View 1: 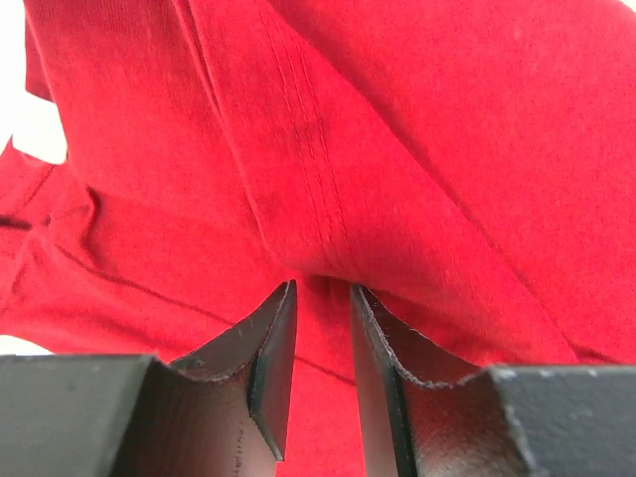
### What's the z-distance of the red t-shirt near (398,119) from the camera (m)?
About 0.132m

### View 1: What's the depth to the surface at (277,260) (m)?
About 0.150m

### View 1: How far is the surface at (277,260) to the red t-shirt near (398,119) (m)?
About 0.067m

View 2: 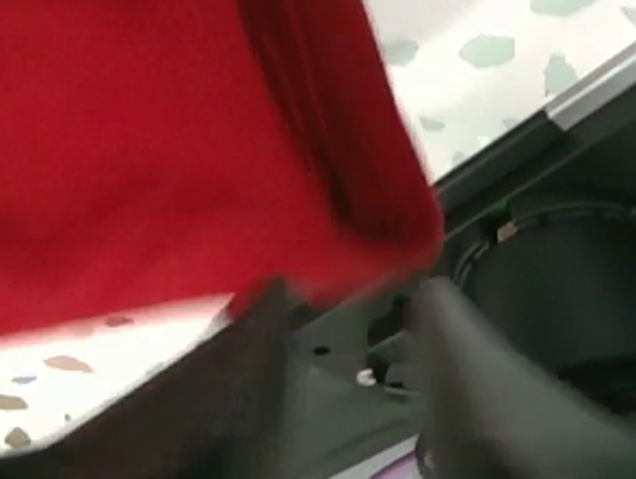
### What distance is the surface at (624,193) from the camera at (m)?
About 0.266m

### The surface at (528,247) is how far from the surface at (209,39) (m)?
About 0.111m

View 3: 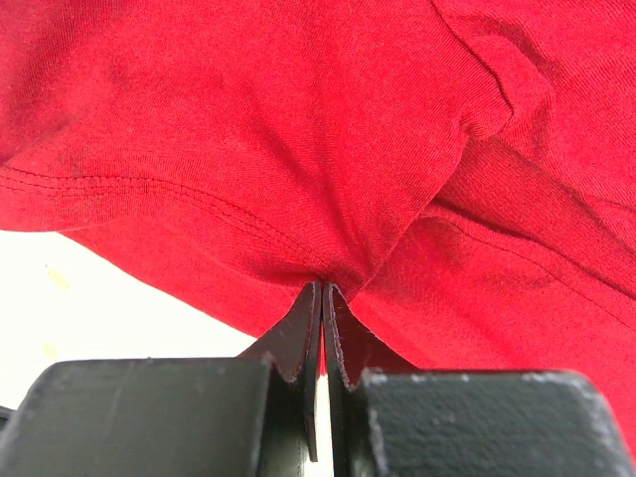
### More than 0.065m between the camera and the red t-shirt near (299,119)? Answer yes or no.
Yes

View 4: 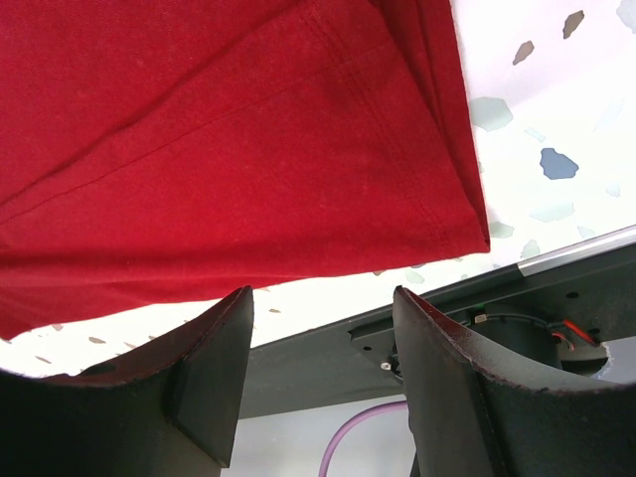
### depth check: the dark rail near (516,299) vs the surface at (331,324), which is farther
The surface at (331,324)

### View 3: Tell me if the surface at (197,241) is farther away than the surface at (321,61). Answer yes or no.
Yes

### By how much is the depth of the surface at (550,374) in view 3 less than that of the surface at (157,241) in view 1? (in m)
0.143m

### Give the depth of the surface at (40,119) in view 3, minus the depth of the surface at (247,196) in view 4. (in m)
-0.065m

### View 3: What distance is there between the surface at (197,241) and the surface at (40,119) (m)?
About 0.076m

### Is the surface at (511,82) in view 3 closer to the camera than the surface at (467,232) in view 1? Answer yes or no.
Yes

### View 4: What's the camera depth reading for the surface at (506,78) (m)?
About 0.152m

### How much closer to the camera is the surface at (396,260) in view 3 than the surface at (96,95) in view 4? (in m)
0.029m

